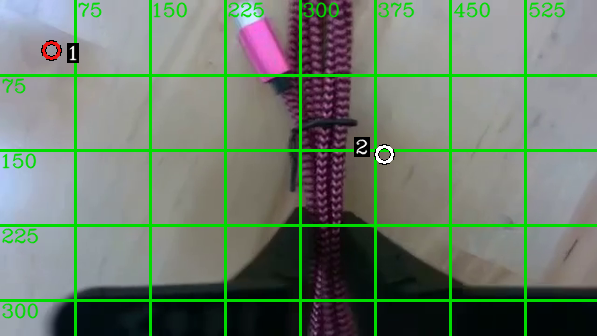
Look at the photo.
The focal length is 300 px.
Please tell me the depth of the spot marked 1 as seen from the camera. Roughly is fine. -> 11 cm
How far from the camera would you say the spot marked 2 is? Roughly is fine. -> 11 cm
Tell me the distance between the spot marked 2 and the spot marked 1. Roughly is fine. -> 12 cm
